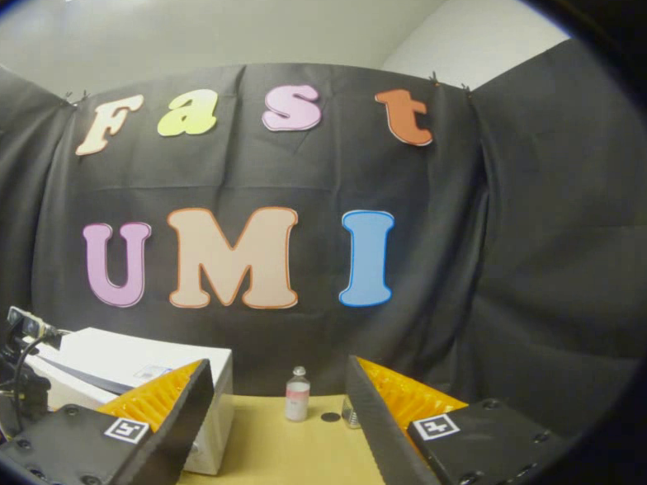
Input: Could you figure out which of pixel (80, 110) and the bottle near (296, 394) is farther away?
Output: Pixel (80, 110).
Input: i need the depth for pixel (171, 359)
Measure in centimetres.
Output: 39.0 centimetres.
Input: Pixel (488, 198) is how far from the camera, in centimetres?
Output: 73.3 centimetres.
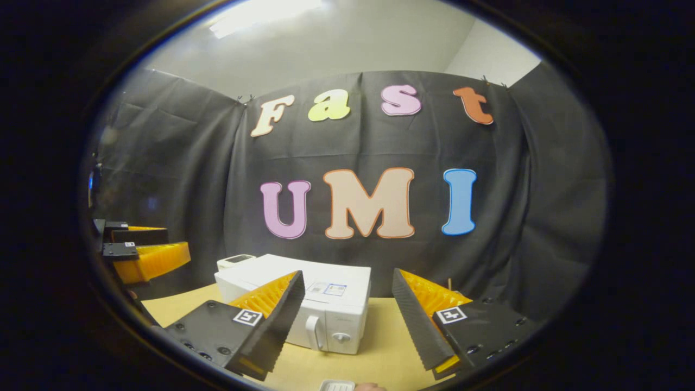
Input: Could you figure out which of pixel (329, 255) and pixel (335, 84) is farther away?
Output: Pixel (335, 84).
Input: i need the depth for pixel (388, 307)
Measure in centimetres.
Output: 53.4 centimetres.
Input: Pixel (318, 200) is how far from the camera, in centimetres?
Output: 69.5 centimetres.
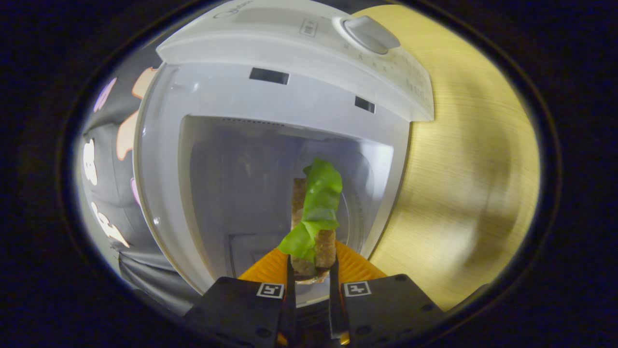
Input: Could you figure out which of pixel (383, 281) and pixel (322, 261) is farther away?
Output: Pixel (322, 261).
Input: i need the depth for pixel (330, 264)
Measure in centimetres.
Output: 8.8 centimetres.
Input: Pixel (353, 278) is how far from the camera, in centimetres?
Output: 7.2 centimetres.
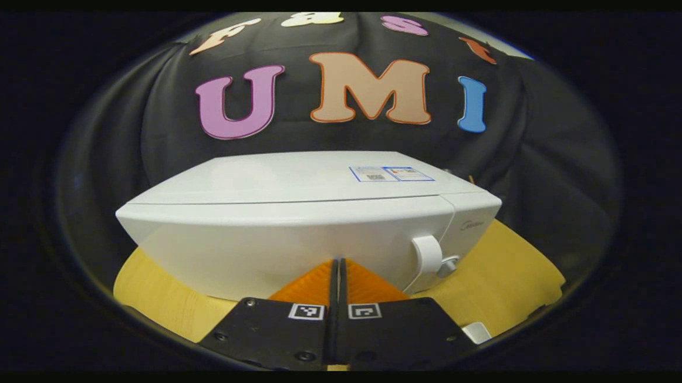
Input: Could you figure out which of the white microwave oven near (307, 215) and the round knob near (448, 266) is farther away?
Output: The round knob.
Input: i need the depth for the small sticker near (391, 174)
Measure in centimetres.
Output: 21.0 centimetres.
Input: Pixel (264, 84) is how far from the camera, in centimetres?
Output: 39.2 centimetres.
